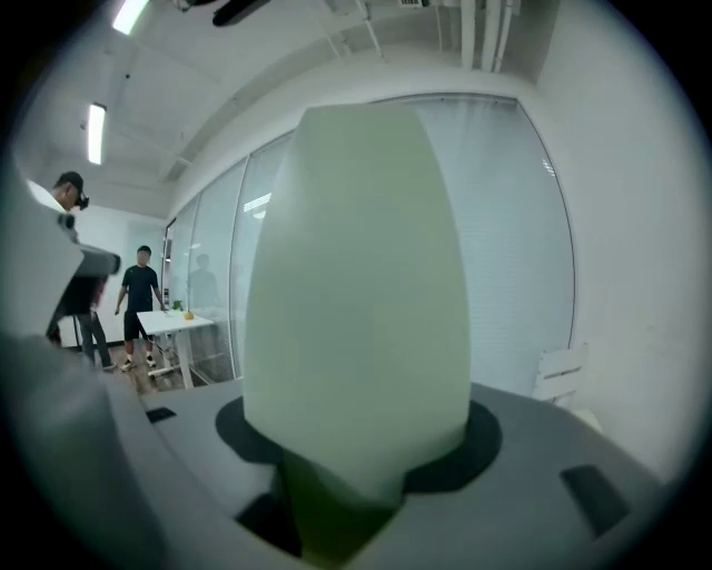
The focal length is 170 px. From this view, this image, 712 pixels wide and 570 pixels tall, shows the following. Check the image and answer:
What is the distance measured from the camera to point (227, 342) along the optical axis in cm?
119.6

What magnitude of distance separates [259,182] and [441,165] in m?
1.289

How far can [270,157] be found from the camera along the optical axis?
1.090 meters

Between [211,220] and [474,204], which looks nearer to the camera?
[474,204]

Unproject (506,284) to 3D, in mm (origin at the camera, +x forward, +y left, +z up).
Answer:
(587, -646, 2)

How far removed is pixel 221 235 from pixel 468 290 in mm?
1873

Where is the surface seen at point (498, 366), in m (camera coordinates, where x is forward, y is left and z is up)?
(0.579, -0.637, -0.369)

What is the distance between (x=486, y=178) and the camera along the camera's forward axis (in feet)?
2.009

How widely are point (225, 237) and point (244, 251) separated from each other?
0.366 m

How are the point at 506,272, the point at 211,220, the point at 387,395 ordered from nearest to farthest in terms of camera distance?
the point at 387,395 < the point at 506,272 < the point at 211,220

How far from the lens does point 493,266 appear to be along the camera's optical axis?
0.610 metres

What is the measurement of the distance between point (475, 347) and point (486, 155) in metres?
0.953

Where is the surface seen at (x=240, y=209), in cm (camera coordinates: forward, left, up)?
(116.9, 97.0, 62.6)

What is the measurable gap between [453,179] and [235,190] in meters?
1.720

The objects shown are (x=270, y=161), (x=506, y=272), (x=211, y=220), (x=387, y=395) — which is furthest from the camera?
(x=211, y=220)

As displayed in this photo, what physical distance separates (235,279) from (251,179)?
85.5 centimetres

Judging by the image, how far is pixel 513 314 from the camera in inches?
22.49

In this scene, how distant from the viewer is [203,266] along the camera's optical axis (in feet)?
4.514

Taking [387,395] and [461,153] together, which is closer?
[387,395]

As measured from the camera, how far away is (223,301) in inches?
47.61

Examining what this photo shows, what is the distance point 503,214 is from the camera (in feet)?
1.937

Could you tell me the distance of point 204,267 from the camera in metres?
1.365
